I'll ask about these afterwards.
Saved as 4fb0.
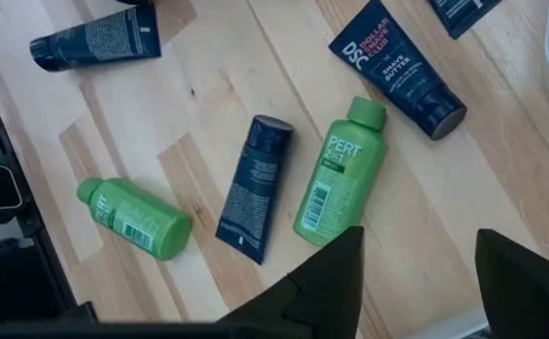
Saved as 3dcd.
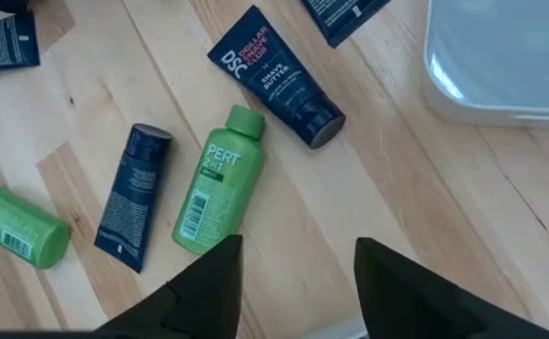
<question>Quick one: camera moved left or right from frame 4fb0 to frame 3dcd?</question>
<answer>right</answer>
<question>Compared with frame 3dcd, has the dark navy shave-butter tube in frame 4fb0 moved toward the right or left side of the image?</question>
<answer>right</answer>
